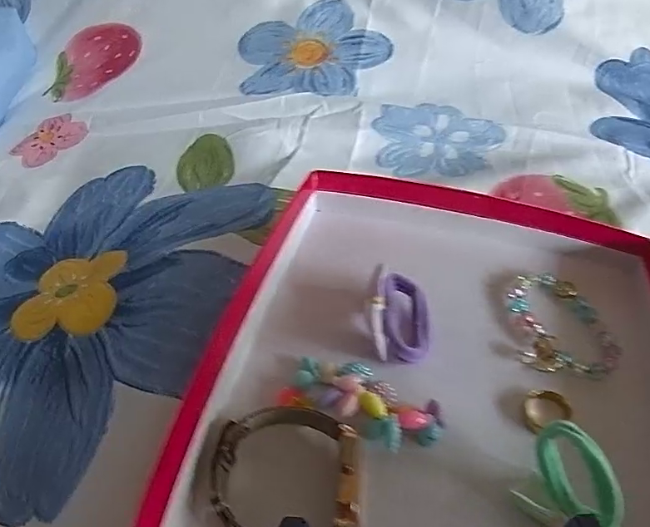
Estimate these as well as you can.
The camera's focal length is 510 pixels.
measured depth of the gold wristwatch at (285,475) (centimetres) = 18.4
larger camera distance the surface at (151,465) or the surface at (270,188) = surface at (270,188)
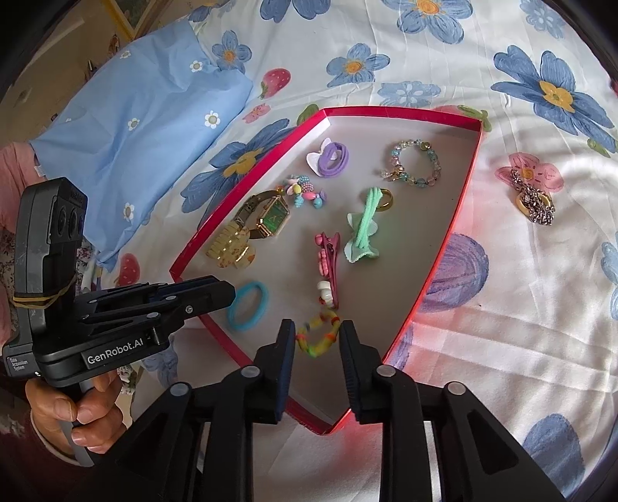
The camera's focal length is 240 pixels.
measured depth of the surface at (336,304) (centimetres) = 15.0
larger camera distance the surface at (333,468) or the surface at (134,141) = surface at (134,141)
